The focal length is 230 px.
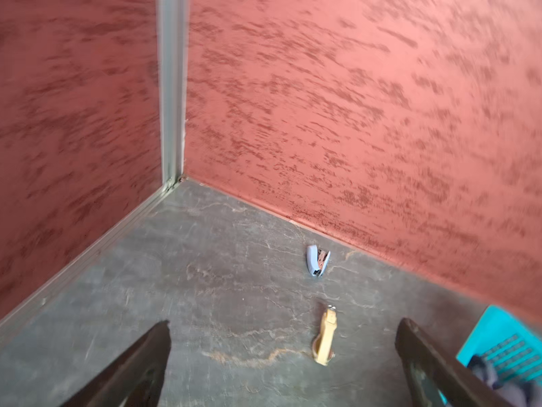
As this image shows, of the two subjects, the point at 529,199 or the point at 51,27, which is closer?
the point at 51,27

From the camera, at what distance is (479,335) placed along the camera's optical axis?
12.82 inches

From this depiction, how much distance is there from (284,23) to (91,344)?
0.506 m

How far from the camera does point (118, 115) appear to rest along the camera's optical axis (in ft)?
1.266

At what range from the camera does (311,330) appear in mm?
375

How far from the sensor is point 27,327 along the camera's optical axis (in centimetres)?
29.4

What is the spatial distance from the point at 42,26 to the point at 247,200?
1.322 feet

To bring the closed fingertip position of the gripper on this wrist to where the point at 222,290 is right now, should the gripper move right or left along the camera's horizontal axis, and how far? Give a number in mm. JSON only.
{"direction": "left", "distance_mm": 85}

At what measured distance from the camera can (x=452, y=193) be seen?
0.434 metres

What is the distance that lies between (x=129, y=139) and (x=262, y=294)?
0.354 metres

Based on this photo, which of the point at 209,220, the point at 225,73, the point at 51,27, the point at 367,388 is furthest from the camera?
the point at 209,220

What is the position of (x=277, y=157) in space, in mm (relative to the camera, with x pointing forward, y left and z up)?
(503, -15, 95)

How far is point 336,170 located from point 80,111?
43.1cm

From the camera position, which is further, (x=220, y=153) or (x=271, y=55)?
(x=220, y=153)

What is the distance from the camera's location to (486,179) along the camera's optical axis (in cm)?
40.3

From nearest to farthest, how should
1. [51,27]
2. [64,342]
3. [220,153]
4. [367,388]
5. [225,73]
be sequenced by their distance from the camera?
[51,27] < [64,342] < [367,388] < [225,73] < [220,153]

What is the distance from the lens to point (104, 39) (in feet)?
1.048

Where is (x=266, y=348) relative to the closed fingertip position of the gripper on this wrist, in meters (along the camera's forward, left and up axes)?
(0.246, 0.010, -0.150)

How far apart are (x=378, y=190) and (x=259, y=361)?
371 millimetres

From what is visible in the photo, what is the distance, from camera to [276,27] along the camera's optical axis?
0.376 m

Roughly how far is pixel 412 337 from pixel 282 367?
11.91 inches

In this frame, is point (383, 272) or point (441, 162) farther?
point (383, 272)

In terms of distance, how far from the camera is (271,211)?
1.845 ft

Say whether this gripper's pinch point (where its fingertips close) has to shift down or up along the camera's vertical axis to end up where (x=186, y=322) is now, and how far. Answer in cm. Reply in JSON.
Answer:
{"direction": "down", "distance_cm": 11.0}

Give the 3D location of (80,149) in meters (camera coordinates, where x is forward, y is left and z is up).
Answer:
(0.345, 0.274, 0.073)

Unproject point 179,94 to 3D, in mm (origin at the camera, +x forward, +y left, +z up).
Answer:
(478, 185, 209)

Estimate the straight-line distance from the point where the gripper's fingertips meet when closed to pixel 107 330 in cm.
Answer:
32.3
